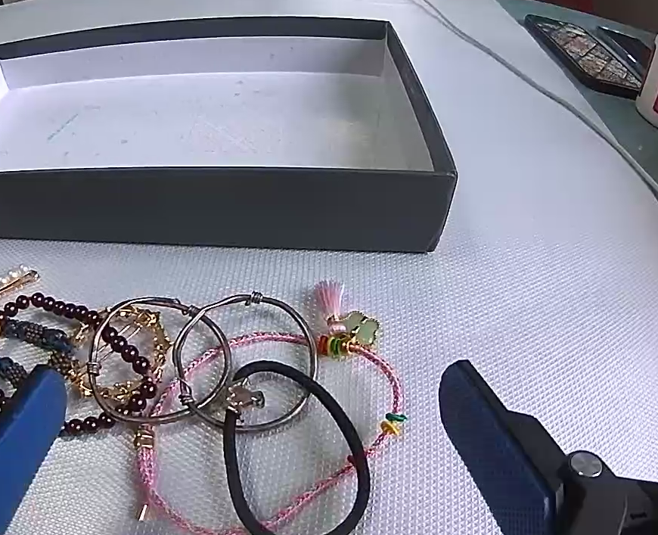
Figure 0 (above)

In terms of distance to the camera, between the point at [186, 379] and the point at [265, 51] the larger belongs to the point at [265, 51].
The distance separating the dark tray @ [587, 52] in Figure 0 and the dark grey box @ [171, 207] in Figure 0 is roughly 41.4 cm.
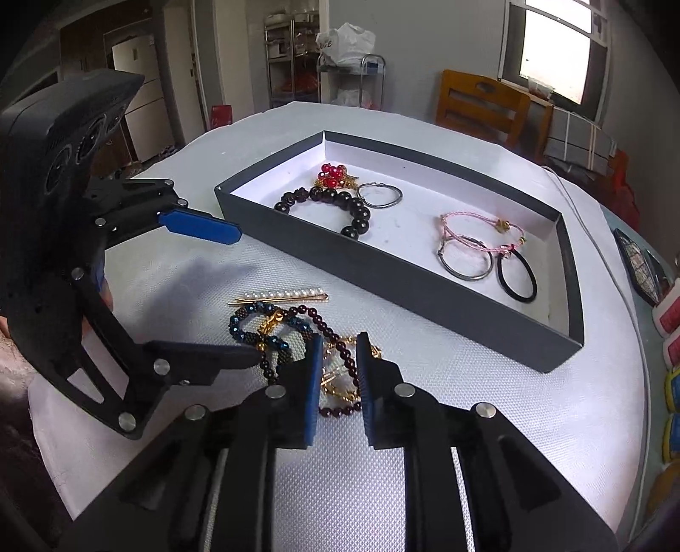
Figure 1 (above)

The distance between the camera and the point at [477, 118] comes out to 85.2 cm.
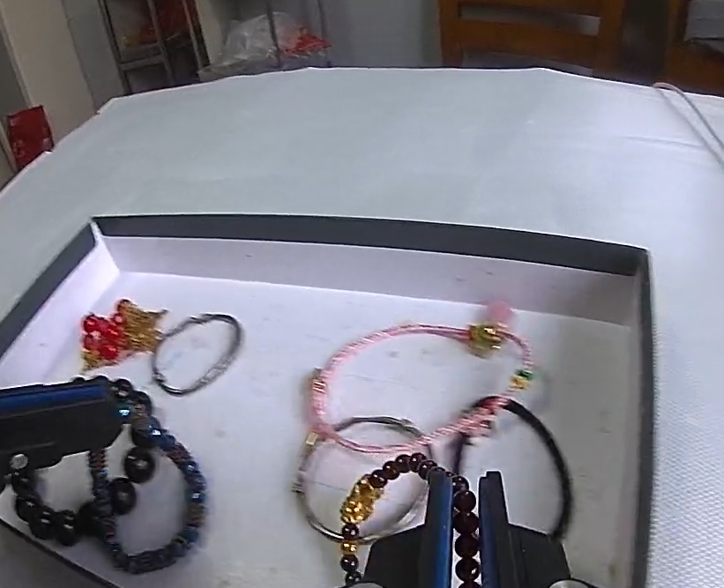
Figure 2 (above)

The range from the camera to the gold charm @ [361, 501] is 16.6 cm.
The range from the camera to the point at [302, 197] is 33.7 cm.
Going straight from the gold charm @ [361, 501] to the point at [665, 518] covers 10.2 cm.
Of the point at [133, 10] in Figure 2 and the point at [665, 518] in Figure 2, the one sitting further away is the point at [133, 10] in Figure 2.
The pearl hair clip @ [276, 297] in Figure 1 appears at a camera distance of 17.1 cm.
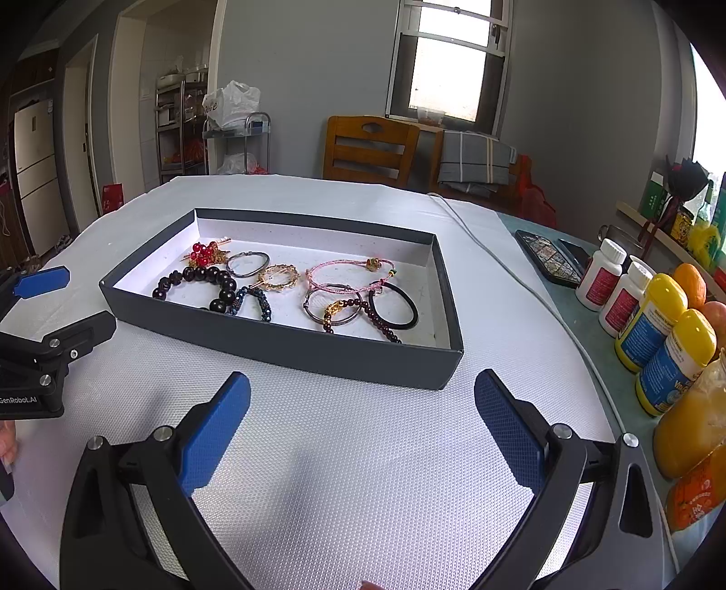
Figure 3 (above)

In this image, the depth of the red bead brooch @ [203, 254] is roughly 25.8 cm.
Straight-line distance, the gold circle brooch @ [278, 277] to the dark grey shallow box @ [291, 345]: 11.3 cm.
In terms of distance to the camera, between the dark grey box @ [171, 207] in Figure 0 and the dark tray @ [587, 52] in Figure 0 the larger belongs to the dark tray.
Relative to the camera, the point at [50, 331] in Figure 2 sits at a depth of 26.8 cm.
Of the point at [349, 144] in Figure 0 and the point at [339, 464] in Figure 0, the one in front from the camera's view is the point at [339, 464] in Figure 0.
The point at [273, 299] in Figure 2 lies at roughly 26.2 cm from the camera.
